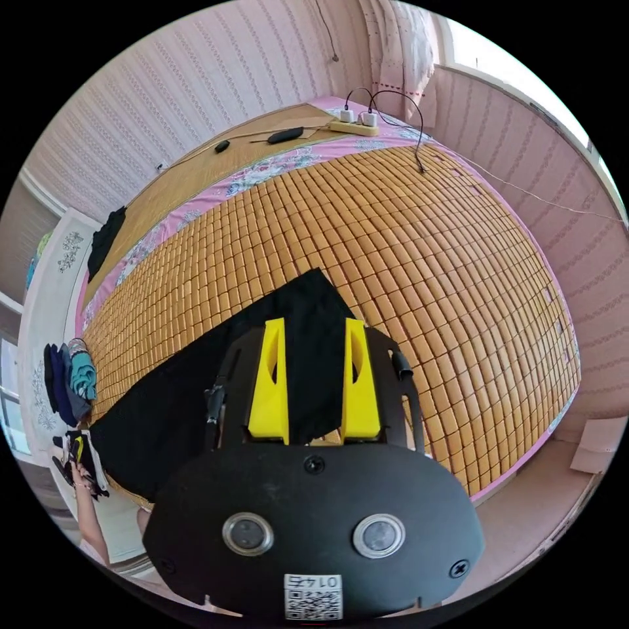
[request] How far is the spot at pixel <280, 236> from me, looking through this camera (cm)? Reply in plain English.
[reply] Along the camera's viewing axis, the spot at pixel <280, 236> is 35.2 centimetres out.
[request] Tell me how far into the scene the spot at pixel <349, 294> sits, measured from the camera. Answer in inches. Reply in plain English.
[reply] The camera sees the spot at pixel <349, 294> at a depth of 11.4 inches.
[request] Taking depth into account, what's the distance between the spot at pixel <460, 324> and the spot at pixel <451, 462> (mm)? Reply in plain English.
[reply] distance from the spot at pixel <460, 324> to the spot at pixel <451, 462> is roughly 222 millimetres
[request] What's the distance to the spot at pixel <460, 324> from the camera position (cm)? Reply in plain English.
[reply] Along the camera's viewing axis, the spot at pixel <460, 324> is 24.0 centimetres out.
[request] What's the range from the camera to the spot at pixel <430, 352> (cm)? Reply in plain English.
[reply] The spot at pixel <430, 352> has a depth from the camera of 24.0 centimetres.
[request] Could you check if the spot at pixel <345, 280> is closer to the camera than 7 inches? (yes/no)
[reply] No.
